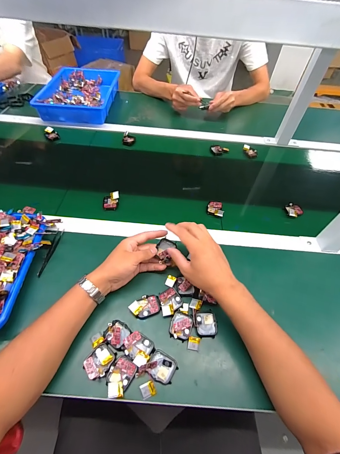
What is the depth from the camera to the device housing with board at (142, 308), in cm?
42.7
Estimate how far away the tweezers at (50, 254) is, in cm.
48.7
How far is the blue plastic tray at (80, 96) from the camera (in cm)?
88.5
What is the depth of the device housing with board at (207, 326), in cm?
41.7
